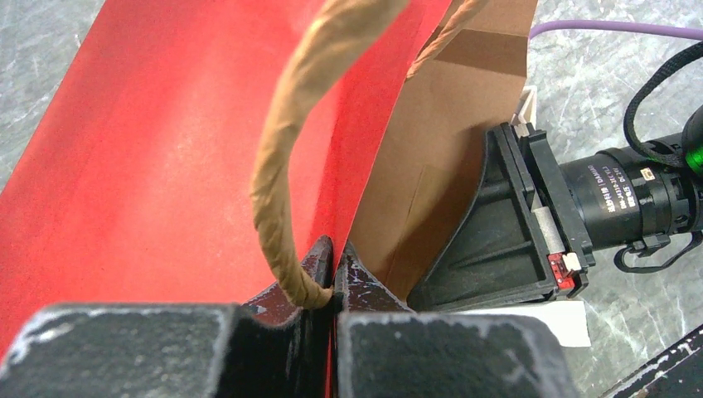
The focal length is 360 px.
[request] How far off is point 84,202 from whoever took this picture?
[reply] 232 mm
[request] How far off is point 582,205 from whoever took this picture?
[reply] 196 mm
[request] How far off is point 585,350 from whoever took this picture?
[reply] 301 mm
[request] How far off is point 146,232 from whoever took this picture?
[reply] 233 mm
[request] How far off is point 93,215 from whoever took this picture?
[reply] 231 mm
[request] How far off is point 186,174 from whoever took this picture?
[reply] 248 mm
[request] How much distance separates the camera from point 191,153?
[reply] 251 mm
